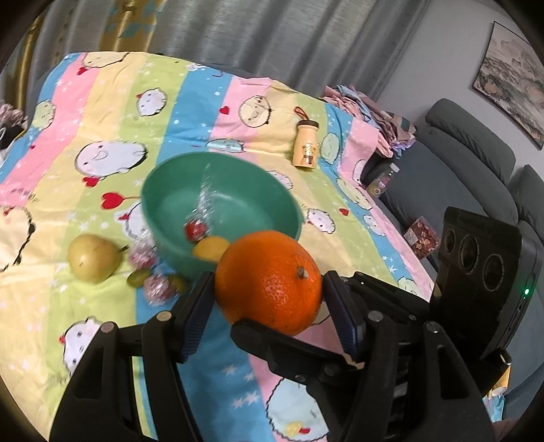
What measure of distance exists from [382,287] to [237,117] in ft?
1.622

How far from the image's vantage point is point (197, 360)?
0.536ft

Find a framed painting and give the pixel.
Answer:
[513,78]

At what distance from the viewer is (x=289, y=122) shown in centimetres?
55.4

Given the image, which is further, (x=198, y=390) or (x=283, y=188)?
(x=283, y=188)

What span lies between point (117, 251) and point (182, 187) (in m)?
0.147

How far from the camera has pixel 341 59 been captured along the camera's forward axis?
2.844 ft

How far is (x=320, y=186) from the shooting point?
21.53 inches

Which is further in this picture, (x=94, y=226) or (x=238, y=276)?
(x=94, y=226)

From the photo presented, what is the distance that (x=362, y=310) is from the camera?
80 mm

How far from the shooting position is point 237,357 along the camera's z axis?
0.183m

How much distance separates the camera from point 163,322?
67 mm

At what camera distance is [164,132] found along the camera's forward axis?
43.5 cm

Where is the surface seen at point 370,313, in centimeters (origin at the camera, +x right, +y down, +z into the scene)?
(4.1, 3.9, 7.6)

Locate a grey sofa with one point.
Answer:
[476, 163]

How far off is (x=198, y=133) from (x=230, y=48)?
545mm

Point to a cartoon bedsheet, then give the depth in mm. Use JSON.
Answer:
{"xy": [204, 102], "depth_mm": 434}

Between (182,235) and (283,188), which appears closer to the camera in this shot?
(182,235)

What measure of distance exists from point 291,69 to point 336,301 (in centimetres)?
109.6

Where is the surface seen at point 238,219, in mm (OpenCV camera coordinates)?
(-56, -5, 333)
